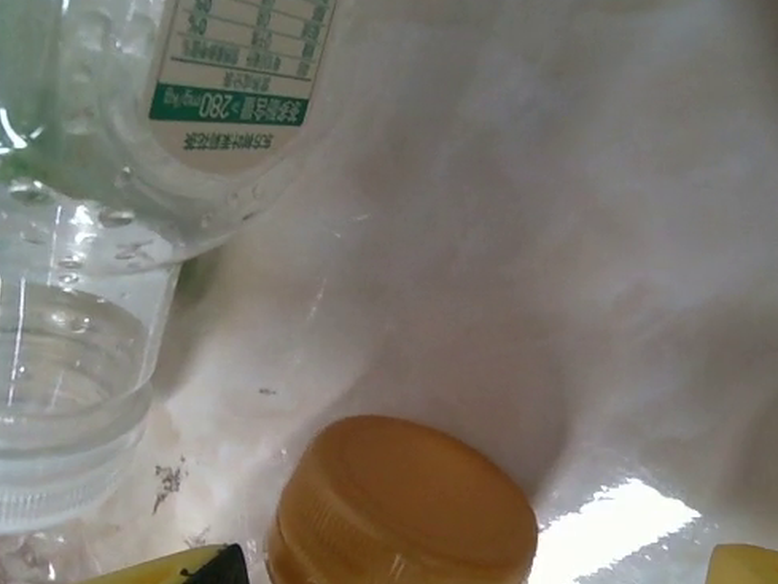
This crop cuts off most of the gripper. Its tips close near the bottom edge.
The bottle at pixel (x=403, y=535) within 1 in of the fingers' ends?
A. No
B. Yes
B. Yes

